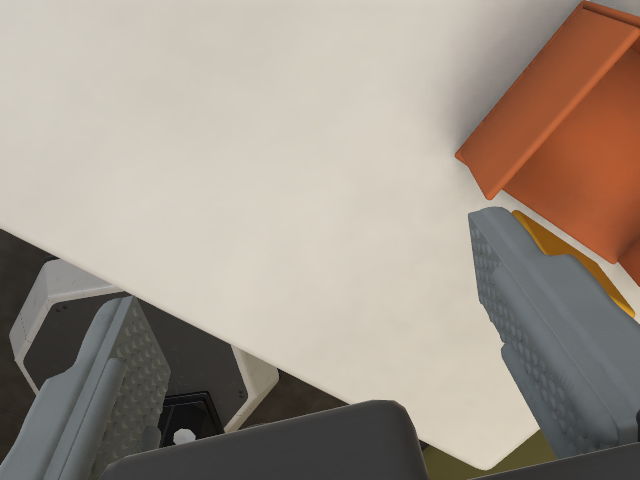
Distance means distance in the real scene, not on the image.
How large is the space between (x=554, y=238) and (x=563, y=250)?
1.2 centimetres

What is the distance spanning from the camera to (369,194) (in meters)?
0.338

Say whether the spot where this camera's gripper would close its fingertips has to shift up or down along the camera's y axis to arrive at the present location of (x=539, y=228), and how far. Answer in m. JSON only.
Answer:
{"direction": "up", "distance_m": 0.022}

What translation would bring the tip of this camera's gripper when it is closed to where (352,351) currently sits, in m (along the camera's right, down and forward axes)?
(0.025, 0.063, 0.239)

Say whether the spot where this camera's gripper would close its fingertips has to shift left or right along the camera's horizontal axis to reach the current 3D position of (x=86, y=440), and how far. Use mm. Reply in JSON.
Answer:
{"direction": "left", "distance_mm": 42}

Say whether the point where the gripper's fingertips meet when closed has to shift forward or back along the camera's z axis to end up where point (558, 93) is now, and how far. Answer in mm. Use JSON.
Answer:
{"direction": "forward", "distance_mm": 98}

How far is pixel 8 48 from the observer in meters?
0.300

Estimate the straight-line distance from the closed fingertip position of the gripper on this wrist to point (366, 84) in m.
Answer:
0.181

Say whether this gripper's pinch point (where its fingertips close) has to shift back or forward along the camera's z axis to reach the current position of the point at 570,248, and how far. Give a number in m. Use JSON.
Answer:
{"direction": "forward", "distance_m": 0.149}

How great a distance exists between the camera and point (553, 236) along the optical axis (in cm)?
30.4

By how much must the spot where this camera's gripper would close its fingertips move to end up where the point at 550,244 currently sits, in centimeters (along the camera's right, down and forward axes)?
(11.8, -1.3, 12.7)

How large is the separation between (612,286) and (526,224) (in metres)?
0.056

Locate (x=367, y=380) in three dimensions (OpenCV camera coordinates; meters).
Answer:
(0.034, 0.102, 0.410)

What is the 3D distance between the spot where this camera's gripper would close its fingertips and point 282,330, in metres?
0.237

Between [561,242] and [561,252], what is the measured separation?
0.86 inches

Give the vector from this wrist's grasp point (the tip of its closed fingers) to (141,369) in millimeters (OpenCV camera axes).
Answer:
(-43, 17, -14)

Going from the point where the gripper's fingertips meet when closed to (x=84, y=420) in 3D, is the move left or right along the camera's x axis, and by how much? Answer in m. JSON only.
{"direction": "left", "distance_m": 0.044}

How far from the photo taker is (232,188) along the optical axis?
33.7 cm

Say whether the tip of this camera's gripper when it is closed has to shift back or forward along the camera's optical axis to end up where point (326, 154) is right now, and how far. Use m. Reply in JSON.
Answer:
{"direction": "forward", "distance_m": 0.168}

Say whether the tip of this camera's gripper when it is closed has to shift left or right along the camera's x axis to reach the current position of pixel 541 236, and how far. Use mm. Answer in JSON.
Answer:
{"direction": "right", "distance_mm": 114}
